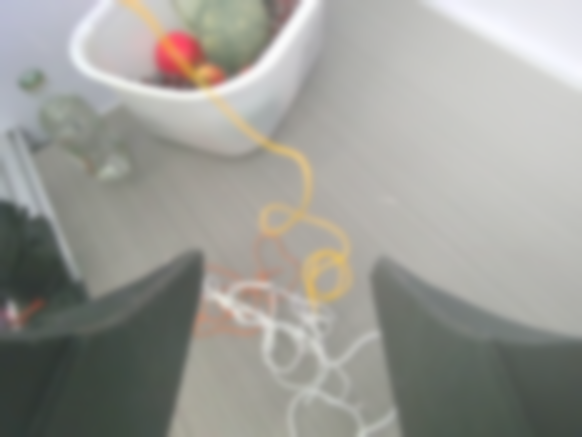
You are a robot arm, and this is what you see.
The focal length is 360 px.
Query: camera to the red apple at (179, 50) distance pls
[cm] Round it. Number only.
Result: 54
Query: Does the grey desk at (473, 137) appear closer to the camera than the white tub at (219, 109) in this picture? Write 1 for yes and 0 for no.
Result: 0
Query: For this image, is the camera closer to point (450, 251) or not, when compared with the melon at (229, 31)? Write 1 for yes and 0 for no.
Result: 1
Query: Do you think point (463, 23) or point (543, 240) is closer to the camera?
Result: point (543, 240)
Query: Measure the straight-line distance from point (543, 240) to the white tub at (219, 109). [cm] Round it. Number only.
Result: 40
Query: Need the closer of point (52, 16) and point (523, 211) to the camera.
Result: point (523, 211)
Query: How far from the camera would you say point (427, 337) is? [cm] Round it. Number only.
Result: 9
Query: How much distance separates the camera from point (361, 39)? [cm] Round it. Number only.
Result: 61
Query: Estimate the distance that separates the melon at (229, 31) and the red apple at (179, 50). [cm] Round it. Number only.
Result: 9
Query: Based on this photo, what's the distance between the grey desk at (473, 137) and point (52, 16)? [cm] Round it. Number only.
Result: 64
